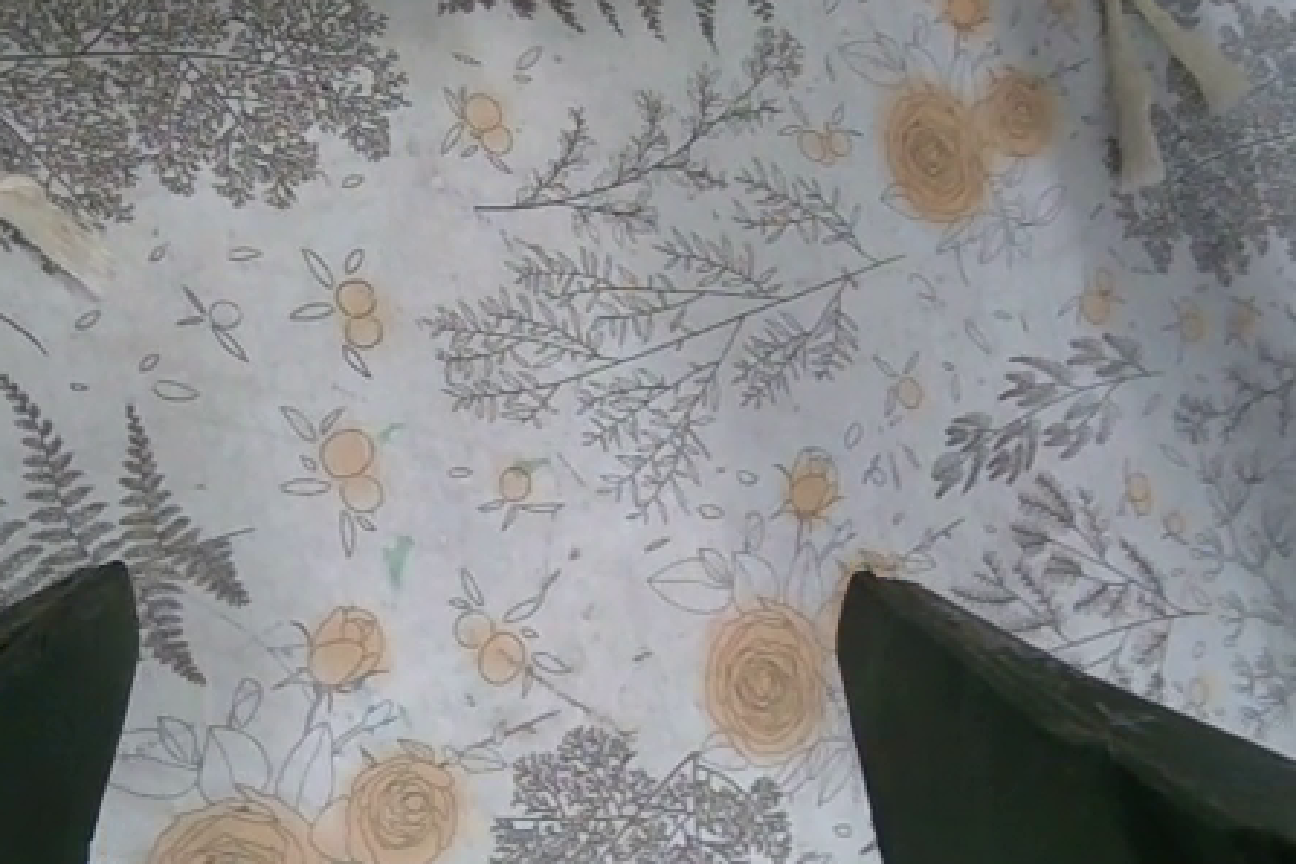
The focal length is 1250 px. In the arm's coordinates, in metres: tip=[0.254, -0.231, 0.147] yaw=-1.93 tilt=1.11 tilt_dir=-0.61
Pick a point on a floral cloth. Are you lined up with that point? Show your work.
Floral cloth: at (650, 305)
Going straight down, the gripper lands at: (216, 637)
Error right in the image ≈ 0.110 m
Error up in the image ≈ 0.087 m
Image right, in the arm's axes = (cos(yaw), sin(yaw)) = (cos(-1.93), sin(-1.93)) = (-0.352, -0.936)
Image up, in the arm's axes = (-sin(yaw), cos(yaw)) = (0.936, -0.352)
Move = error right * image right + error up * image up = 0.110 * (-0.352, -0.936) + 0.087 * (0.936, -0.352) = (0.043, -0.134) m
Goal = tip + move = (0.254, -0.231) + (0.043, -0.134) = (0.297, -0.365) m
Distance to move = sqrt(0.043^2 + (-0.134)^2) = 0.141 m
Lined up (within 0.02 m)? 0.141 >= 0.02, so no
